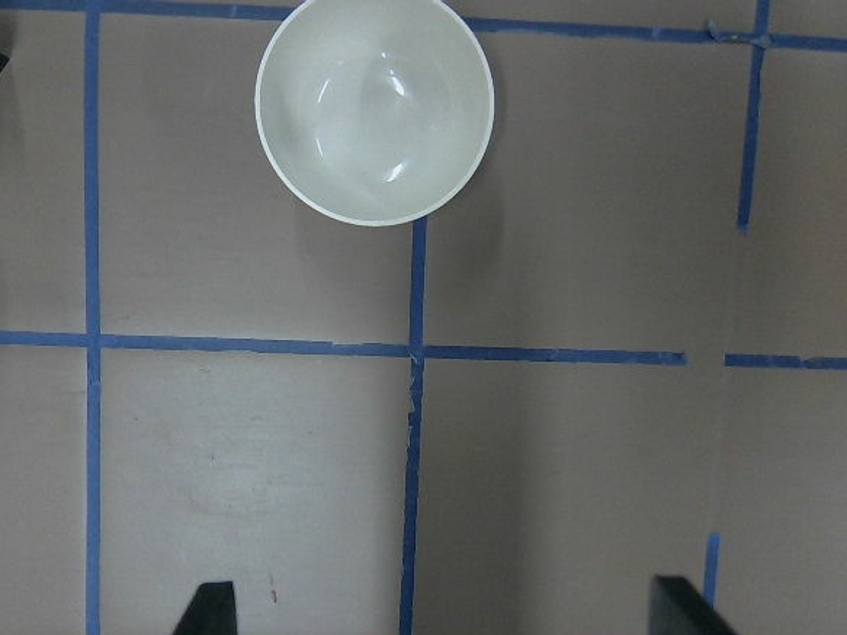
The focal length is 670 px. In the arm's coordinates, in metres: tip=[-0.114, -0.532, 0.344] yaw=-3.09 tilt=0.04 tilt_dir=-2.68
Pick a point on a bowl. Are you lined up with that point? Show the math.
Bowl: at (377, 93)
Spot straight below the gripper: (386, 385)
Error right in the picture ≈ -0.005 m
Error up in the picture ≈ 0.215 m
Picture right, in the arm's axes = (cos(yaw), sin(yaw)) = (cos(-3.09), sin(-3.09)) = (-0.999, -0.052)
Picture up, in the arm's axes = (-sin(yaw), cos(yaw)) = (0.052, -0.999)
Move = error right * picture right + error up * picture up = -0.005 * (-0.999, -0.052) + 0.215 * (0.052, -0.999) = (0.016, -0.215) m
Target = tip + move = (-0.114, -0.532) + (0.016, -0.215) = (-0.098, -0.747) m
Length of the move = sqrt(0.016^2 + (-0.215)^2) = 0.216 m
Lined up (within 0.02 m)? 0.216 >= 0.02, so no
